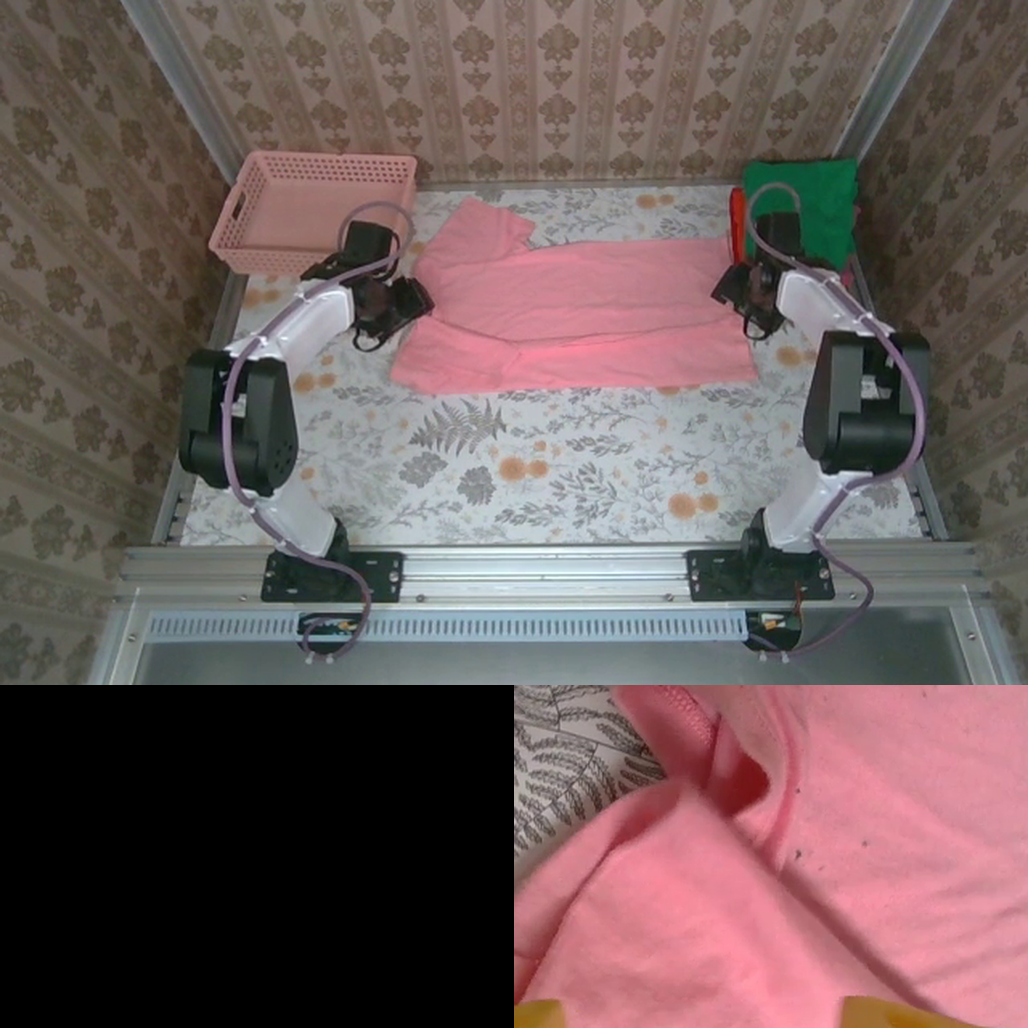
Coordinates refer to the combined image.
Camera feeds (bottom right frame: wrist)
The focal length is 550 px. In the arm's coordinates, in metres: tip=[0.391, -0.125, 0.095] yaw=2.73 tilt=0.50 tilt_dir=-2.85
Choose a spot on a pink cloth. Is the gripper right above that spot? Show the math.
Pink cloth: at (870, 766)
Spot straight below the gripper: (607, 914)
Offset right in the image ≈ 0.097 m
Offset up in the image ≈ 0.040 m
Image right, in the arm's axes = (cos(yaw), sin(yaw)) = (cos(2.73), sin(2.73)) = (-0.916, 0.400)
Image up, in the arm's axes = (-sin(yaw), cos(yaw)) = (-0.400, -0.916)
Move = offset right × image right + offset up × image up = 0.097 × (-0.916, 0.400) + 0.040 × (-0.400, -0.916) = (-0.105, 0.002) m
Goal = tip + move = (0.391, -0.125) + (-0.105, 0.002) = (0.286, -0.123) m
Length of the move = √((-0.105)² + 0.002²) = 0.105 m
Lined up (within 0.02 m)? 0.105 ≥ 0.02, so no
